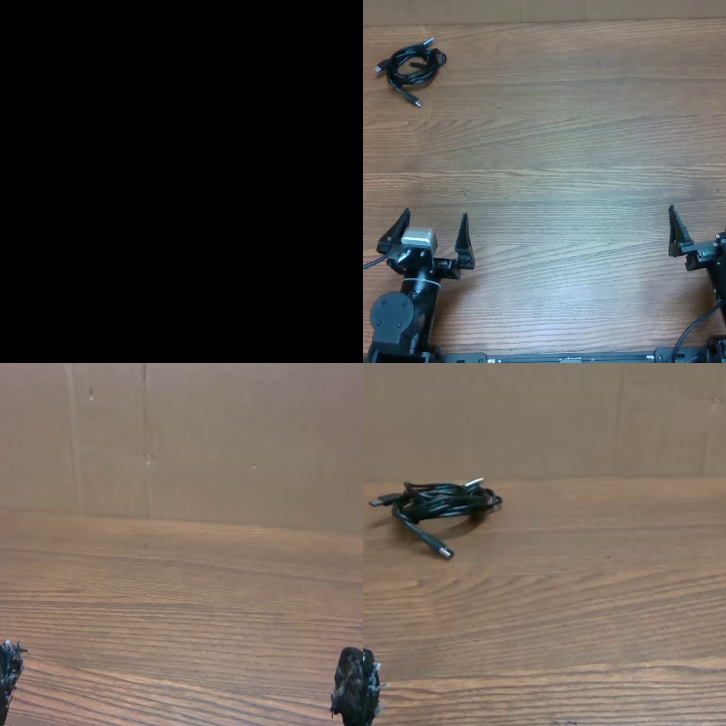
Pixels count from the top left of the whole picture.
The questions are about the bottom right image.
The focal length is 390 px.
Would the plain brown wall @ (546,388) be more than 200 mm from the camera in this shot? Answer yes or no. Yes.
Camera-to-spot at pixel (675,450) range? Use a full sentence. From where the picture was taken, the spot at pixel (675,450) is about 602 mm away.
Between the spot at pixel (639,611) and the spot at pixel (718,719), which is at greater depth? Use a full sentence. Comparing how far the spot at pixel (639,611) and the spot at pixel (718,719) are from the camera, the farther is the spot at pixel (639,611).
